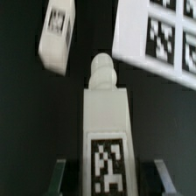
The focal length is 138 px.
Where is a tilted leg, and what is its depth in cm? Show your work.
Pixel: (57, 35)
Opposite edges: (41, 33), (70, 38)
Apparent size = sqrt((70 - 41)^2 + (38 - 33)^2) = 29 px
True size ≈ 4.1 cm
Depth = focal length * true size / apparent size = 138 * 4.1 / 29 = 19.5 cm
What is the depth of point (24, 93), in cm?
20.0
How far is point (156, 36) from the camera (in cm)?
23.3
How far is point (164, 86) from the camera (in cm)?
22.0
